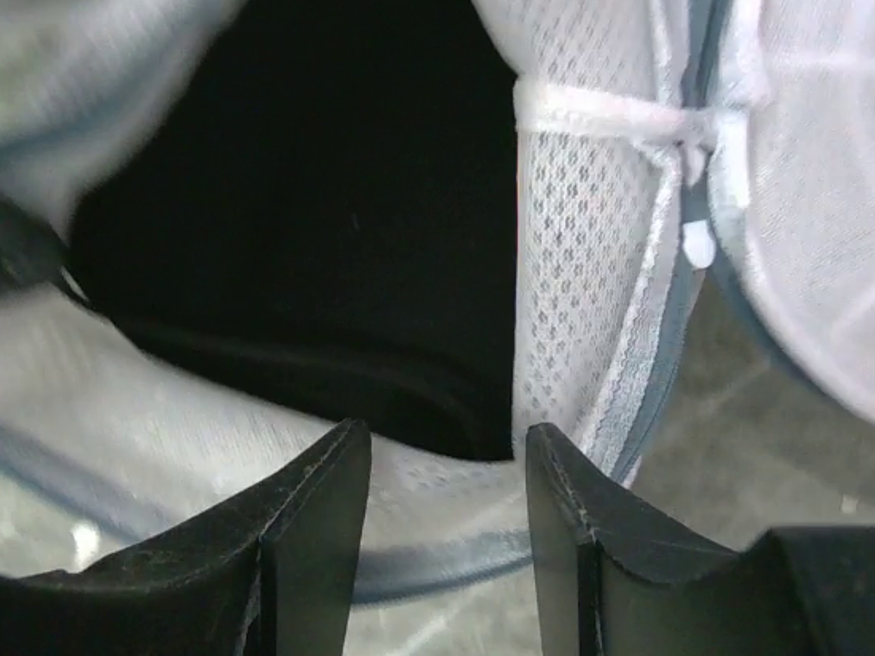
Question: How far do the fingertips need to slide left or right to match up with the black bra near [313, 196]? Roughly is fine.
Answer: 4 centimeters to the left

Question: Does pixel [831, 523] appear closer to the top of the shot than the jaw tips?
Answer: no

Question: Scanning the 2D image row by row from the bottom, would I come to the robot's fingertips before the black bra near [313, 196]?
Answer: yes

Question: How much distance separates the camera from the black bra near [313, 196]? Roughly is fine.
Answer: 20 centimeters

